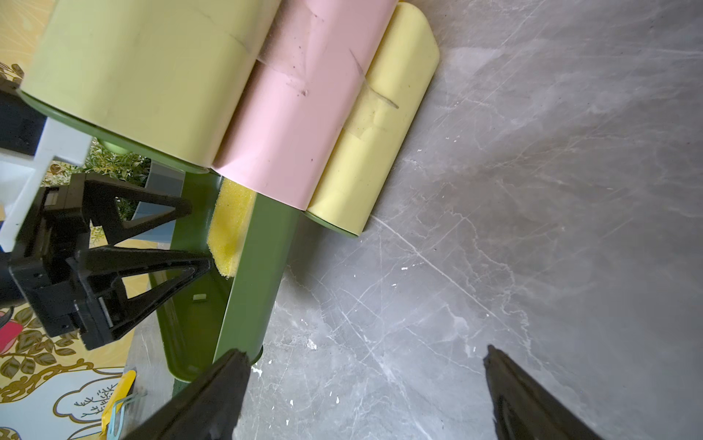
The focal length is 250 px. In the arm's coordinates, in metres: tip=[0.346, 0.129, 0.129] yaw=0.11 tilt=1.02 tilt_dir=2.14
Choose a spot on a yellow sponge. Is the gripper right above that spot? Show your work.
Yellow sponge: pixel (228, 223)
Where the gripper would land: (455, 349)
Gap right in the picture ~ -0.187 m
Gap up in the picture ~ 0.106 m
Picture right, in the arm's axes = (cos(yaw), sin(yaw)) = (cos(0.11), sin(0.11)) = (0.994, 0.110)
Picture up, in the arm's axes = (-sin(yaw), cos(yaw)) = (-0.110, 0.994)
Move = gap right * picture right + gap up * picture up = -0.187 * (0.994, 0.110) + 0.106 * (-0.110, 0.994) = (-0.198, 0.085) m
Target = tip + move = (0.346, 0.129) + (-0.198, 0.085) = (0.148, 0.214) m
Length of the move = sqrt((-0.198)**2 + 0.085**2) = 0.215 m
Lined up (within 0.02 m)? 0.215 >= 0.02, so no
